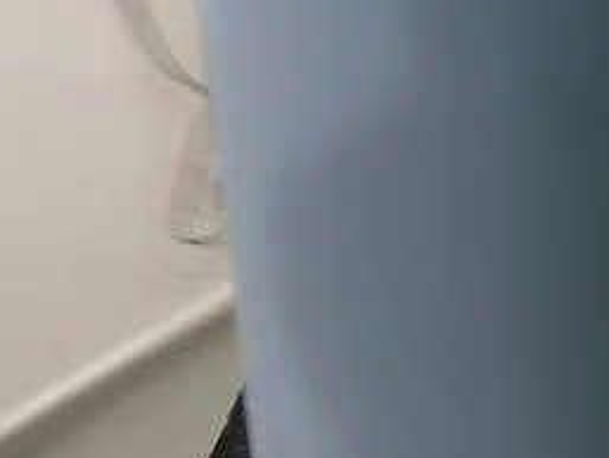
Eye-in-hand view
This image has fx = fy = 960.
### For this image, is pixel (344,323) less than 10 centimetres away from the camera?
yes

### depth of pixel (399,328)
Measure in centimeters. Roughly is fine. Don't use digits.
six centimetres

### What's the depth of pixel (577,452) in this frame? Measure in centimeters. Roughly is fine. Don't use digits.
five centimetres

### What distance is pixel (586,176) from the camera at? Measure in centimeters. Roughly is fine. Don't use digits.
five centimetres

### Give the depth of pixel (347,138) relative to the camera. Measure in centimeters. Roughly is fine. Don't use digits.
five centimetres

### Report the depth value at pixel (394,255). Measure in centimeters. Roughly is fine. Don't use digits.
five centimetres

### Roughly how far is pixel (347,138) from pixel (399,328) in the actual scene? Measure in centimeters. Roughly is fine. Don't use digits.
one centimetre

